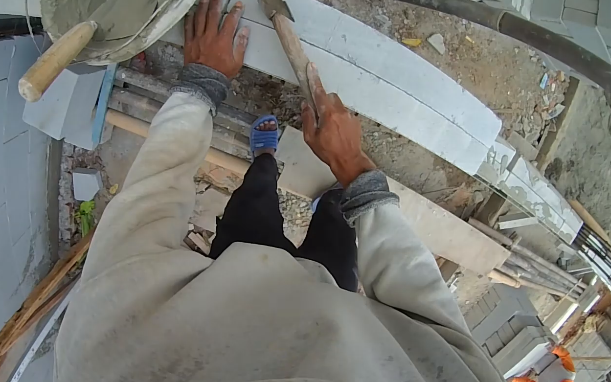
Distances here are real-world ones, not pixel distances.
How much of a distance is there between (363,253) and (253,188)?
0.347 meters

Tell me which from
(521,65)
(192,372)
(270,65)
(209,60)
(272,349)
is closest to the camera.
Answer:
(192,372)

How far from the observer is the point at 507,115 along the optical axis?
1.543 meters

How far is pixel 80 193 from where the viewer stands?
4.997 feet

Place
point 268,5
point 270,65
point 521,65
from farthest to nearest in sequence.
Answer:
point 521,65, point 270,65, point 268,5

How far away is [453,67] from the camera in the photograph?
1358 mm

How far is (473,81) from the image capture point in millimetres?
1406

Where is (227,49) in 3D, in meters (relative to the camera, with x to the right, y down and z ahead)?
(-0.114, -0.218, 0.413)

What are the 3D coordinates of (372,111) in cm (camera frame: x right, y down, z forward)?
(12.3, -14.5, 52.8)

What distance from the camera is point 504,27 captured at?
24.79 inches

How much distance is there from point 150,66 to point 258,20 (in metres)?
1.228

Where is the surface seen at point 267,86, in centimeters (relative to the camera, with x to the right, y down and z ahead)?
(-18.4, -53.7, 146.4)

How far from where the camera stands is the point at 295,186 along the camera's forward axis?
1.350 metres

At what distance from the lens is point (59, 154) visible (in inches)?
53.96

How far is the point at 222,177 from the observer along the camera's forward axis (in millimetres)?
1712

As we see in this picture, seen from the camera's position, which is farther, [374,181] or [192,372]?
[374,181]

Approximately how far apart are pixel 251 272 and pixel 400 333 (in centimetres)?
19.3

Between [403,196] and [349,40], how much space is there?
1.174 m

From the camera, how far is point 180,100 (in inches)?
15.33

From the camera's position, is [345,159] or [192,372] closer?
[192,372]

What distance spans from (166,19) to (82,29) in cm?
10.3

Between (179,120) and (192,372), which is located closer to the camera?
(192,372)

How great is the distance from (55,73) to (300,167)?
3.709 ft
